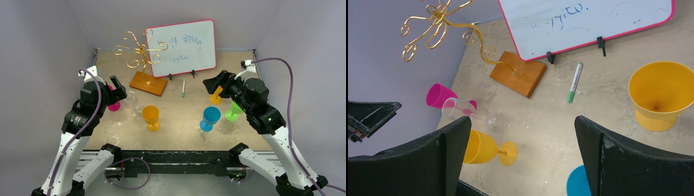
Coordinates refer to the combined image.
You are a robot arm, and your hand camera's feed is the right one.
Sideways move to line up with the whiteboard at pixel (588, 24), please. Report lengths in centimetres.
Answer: right 17.5
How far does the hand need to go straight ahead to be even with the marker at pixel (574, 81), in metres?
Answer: 0.279
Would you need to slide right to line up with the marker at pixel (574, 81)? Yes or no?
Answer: Yes
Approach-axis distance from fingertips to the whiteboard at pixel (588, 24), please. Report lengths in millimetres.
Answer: 373
